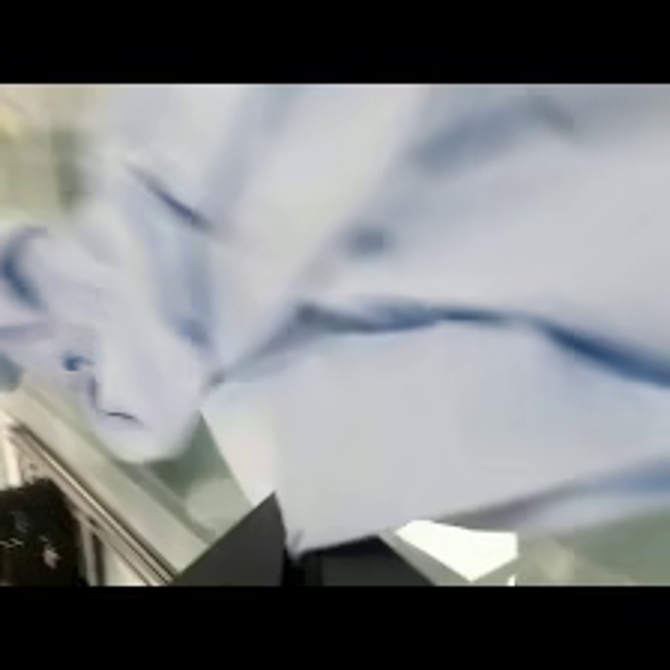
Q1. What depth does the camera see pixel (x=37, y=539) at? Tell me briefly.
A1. The distance from the camera to pixel (x=37, y=539) is 67.9 cm.

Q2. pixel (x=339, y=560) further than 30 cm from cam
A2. No.

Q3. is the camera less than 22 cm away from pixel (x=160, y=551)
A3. No.

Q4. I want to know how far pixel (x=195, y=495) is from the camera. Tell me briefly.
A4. Pixel (x=195, y=495) has a depth from the camera of 46.0 cm.

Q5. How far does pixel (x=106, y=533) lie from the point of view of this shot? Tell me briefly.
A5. In camera coordinates, pixel (x=106, y=533) has a depth of 62.5 cm.

